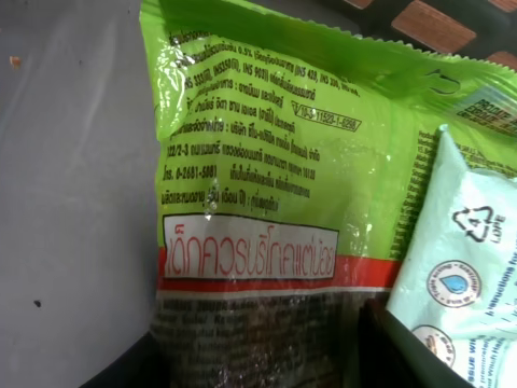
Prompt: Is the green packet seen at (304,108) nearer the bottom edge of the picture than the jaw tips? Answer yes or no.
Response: No

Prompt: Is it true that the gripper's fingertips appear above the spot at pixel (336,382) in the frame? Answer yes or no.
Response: Yes

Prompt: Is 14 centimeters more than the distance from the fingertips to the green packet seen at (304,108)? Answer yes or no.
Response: Yes

